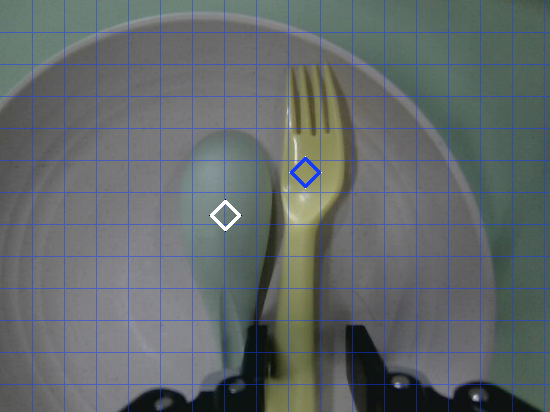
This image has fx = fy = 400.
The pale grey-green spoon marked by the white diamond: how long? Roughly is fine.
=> 86 mm
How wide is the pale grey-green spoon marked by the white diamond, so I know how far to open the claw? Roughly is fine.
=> 31 mm
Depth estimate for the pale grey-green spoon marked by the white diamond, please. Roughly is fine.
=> 146 mm
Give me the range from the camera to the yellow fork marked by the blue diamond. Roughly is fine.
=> 148 mm
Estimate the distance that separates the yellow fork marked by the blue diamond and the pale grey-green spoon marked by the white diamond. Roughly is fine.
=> 34 mm
